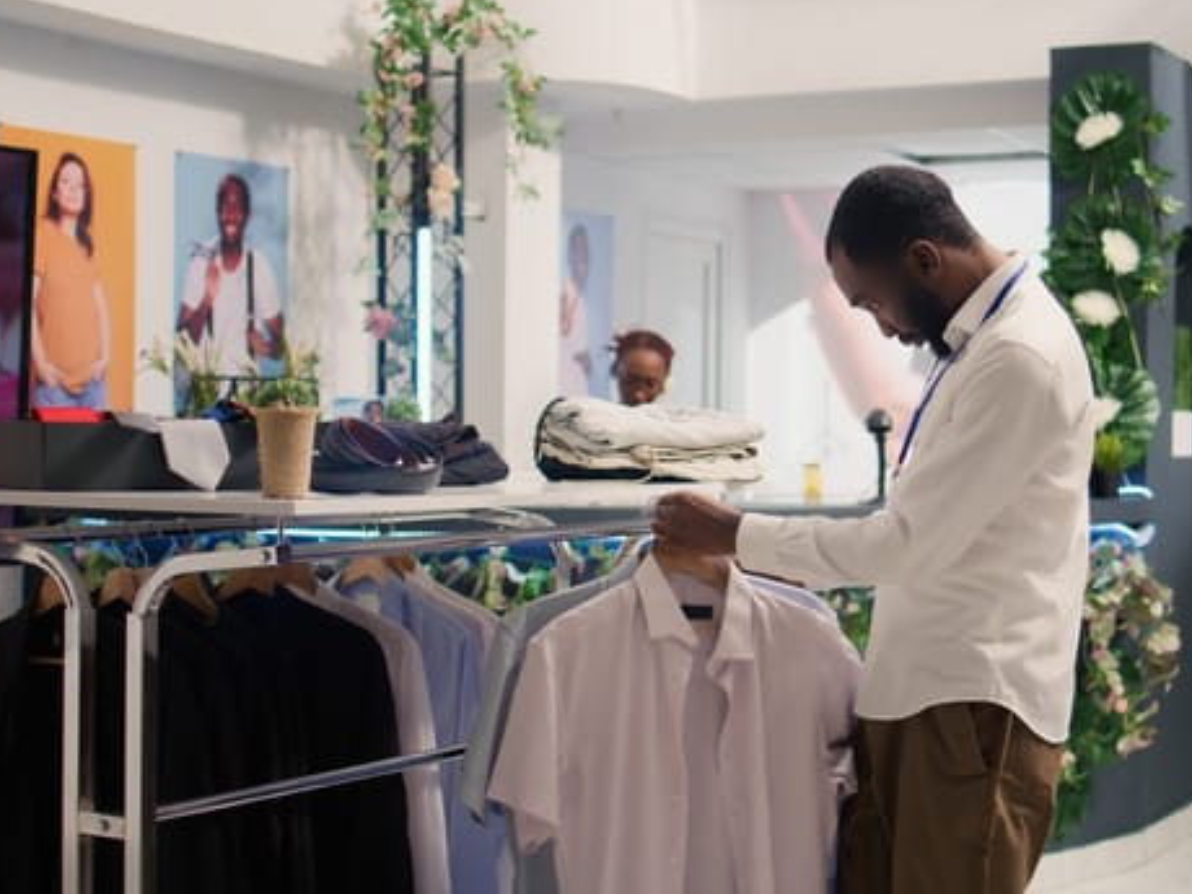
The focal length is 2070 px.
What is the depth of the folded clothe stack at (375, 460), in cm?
320.9
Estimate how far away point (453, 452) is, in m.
3.523
